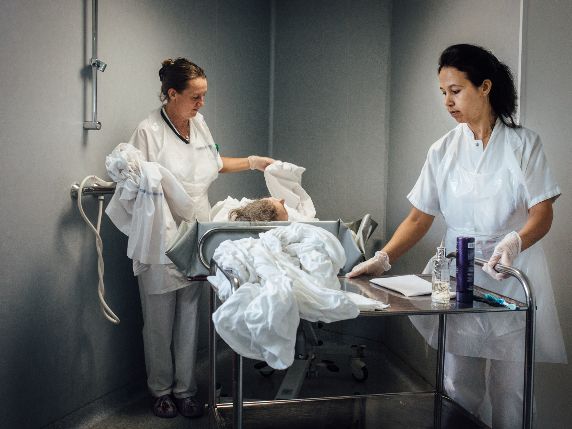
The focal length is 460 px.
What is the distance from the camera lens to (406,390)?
2629mm

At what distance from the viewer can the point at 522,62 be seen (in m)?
1.89

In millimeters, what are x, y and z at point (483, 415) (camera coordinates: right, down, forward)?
(777, 790, 1821)

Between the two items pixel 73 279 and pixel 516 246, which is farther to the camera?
pixel 73 279

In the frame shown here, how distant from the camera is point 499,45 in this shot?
203 centimetres

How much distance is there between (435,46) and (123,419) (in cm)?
255

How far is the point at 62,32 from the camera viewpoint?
77.2 inches

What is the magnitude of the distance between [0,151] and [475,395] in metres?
2.03

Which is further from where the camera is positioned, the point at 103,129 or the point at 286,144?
the point at 286,144

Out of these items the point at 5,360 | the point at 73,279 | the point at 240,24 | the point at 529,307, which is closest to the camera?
the point at 529,307

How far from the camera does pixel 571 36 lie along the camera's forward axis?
186 centimetres

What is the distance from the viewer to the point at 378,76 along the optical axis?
3.18m

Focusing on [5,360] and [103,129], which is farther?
[103,129]

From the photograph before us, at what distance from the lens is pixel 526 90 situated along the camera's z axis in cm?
190

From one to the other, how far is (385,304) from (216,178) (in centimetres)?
165

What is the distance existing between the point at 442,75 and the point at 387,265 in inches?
29.5

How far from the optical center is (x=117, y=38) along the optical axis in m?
2.25

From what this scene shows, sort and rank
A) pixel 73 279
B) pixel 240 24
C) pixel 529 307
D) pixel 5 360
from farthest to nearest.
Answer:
1. pixel 240 24
2. pixel 73 279
3. pixel 5 360
4. pixel 529 307

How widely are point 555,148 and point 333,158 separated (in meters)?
1.66

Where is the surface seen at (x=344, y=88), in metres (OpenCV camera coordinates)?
(0.42, -0.90, 3.29)

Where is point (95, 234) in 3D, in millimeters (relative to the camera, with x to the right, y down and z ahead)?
(-876, 93, 2104)

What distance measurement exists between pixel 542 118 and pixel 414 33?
46.8 inches

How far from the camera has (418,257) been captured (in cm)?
274
